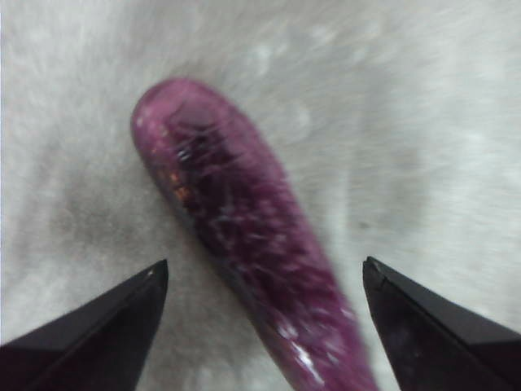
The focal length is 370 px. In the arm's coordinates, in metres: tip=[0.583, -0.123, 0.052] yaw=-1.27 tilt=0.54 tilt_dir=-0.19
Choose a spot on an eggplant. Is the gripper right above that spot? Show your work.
Eggplant: pixel (244, 236)
Spot straight below the gripper: (266, 270)
Error right in the picture ≈ -0.009 m
Error up in the picture ≈ 0.012 m
Picture right, in the arm's axes = (cos(yaw), sin(yaw)) = (cos(-1.27), sin(-1.27)) = (0.296, -0.955)
Picture up, in the arm's axes = (-sin(yaw), cos(yaw)) = (0.955, 0.296)
Move = error right * picture right + error up * picture up = -0.009 * (0.296, -0.955) + 0.012 * (0.955, 0.296) = (0.009, 0.012) m
Target = tip + move = (0.583, -0.123) + (0.009, 0.012) = (0.592, -0.111) m
Distance to move = sqrt(0.009^2 + 0.012^2) = 0.015 m
Lined up (within 0.02 m)? 0.015 < 0.02, so yes
